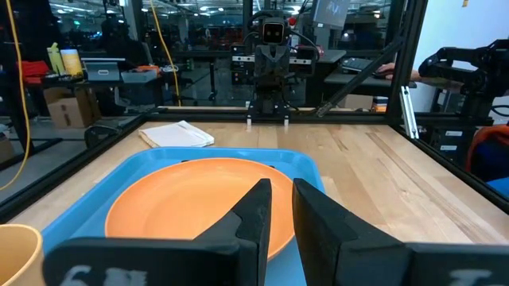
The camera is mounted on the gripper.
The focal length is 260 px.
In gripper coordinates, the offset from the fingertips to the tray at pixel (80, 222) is 250 mm to the left, 162 mm down and 193 mm forward.
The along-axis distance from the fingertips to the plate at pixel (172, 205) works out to 236 mm.
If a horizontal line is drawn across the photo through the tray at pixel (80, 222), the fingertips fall above it.
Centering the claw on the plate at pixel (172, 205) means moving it 138 mm to the left and 161 mm down.
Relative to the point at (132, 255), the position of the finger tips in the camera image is higher.
